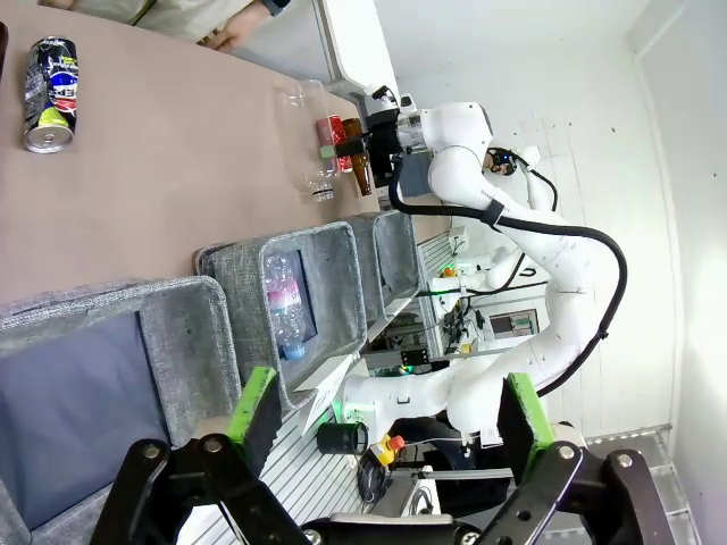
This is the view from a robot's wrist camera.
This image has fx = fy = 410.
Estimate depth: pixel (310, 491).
2.8 feet

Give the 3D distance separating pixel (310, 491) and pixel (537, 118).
9.3 feet

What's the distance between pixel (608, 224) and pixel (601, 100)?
3.0 feet

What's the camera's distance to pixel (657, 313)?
8.6 feet

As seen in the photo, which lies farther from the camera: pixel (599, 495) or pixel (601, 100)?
pixel (601, 100)

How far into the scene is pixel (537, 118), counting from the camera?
8.7 feet

